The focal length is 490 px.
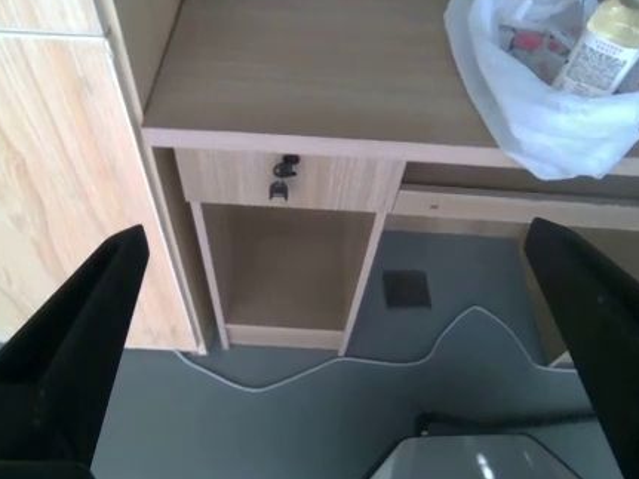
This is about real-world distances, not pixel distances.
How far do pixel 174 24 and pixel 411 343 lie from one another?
2.855 feet

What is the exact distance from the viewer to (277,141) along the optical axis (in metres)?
0.581

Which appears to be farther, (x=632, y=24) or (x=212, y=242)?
(x=212, y=242)

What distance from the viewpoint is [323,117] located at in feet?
1.973

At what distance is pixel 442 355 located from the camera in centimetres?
118.8

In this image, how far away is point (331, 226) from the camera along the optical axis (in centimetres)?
122.5

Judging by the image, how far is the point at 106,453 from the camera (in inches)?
38.96

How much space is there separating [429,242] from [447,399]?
0.436m

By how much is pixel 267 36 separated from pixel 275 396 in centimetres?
75.8

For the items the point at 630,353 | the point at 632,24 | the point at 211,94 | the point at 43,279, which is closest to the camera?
the point at 630,353

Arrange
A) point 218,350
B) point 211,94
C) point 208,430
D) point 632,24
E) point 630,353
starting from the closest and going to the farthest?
1. point 630,353
2. point 632,24
3. point 211,94
4. point 208,430
5. point 218,350

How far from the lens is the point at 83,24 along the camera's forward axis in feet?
1.525

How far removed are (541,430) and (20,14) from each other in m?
1.211

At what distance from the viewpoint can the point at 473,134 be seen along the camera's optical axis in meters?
0.609

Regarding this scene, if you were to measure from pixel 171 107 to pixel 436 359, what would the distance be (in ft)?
2.874

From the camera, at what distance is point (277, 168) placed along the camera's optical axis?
616mm

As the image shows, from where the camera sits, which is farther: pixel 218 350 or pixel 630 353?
pixel 218 350

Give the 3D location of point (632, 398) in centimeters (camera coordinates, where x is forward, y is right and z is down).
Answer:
(9.5, 5.9, 3.0)

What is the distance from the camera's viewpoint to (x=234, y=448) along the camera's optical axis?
3.333ft

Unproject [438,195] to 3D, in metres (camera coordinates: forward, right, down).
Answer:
(0.682, 0.161, -0.059)

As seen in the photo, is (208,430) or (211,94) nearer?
(211,94)

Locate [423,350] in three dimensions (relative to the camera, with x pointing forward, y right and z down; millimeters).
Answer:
(1188, 250, 273)

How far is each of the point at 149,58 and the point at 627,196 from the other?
671 mm
